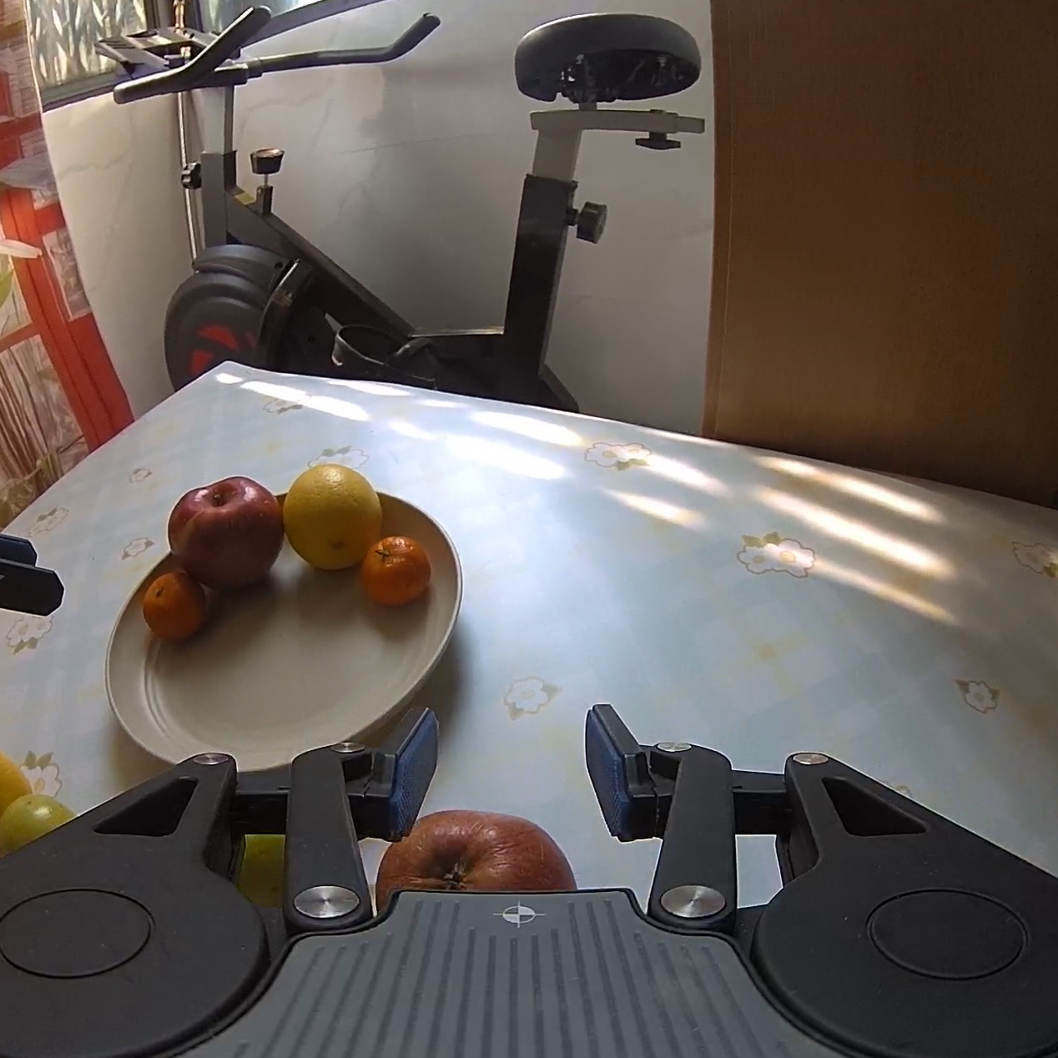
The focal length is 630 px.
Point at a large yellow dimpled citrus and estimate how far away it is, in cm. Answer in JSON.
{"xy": [333, 507], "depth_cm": 31.6}
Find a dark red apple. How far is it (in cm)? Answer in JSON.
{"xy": [227, 530], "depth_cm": 30.4}
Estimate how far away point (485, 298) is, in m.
1.101
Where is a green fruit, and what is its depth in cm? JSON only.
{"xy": [27, 816], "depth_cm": 19.2}
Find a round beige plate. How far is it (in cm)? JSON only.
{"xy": [296, 662], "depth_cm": 30.0}
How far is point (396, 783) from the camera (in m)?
0.100
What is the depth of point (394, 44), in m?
0.727
